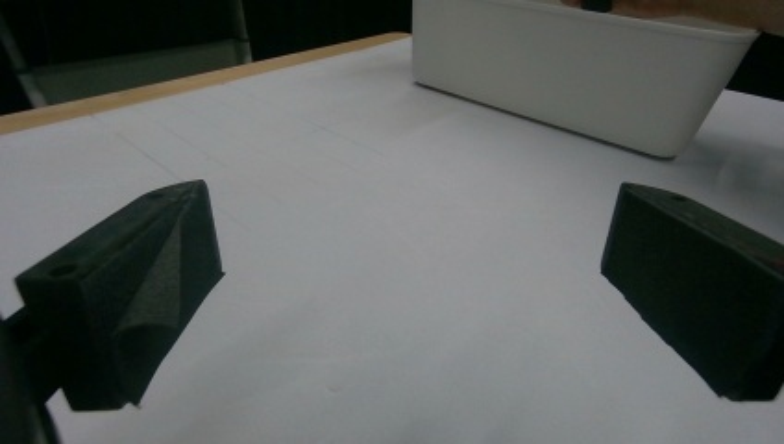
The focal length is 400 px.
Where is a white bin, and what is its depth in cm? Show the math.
Position in the image: (574, 84)
Edges: (413, 39), (717, 95)
Span in the image = sqrt((717 - 413)**2 + (95 - 39)**2) = 309 px
Actual span ~ 25.4 cm
Distance from the camera = focal length * actual span / span in the image = 400 * 25.4 / 309 = 32.9 cm
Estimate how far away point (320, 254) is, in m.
0.214
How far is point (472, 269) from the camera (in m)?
0.211
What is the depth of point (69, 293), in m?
0.054
